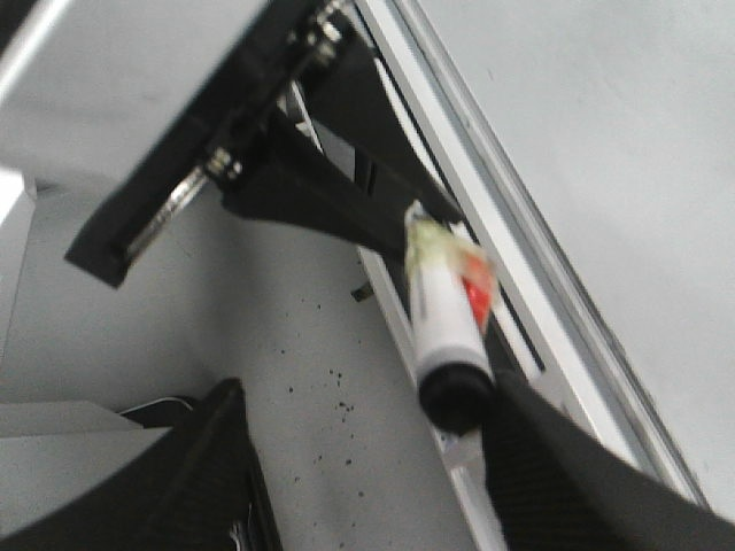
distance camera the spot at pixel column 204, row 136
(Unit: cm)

The spot at pixel column 204, row 136 sits about 16.3 centimetres away.

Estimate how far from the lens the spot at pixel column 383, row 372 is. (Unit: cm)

It's 113.3 centimetres away.

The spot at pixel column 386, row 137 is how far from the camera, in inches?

It's 6.8 inches away.

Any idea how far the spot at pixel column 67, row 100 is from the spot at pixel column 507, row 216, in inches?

Straight line: 11.6 inches.

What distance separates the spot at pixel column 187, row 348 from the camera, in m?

I'd estimate 1.140 metres.

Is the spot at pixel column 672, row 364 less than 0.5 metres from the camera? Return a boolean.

True

